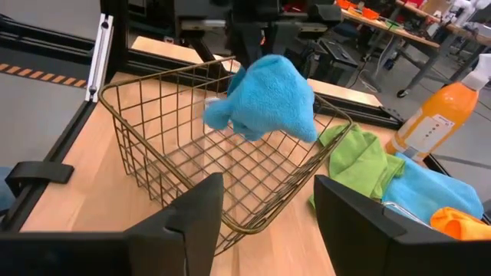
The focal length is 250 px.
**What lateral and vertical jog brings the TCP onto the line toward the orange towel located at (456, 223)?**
30.9 centimeters right, then 19.8 centimeters down

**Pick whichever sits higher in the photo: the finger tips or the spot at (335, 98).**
the spot at (335, 98)

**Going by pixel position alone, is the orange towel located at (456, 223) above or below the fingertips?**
below

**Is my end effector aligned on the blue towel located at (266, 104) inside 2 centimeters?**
yes

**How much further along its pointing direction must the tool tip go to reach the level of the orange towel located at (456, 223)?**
21.3 centimeters

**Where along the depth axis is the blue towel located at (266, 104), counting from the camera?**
21.7 centimeters

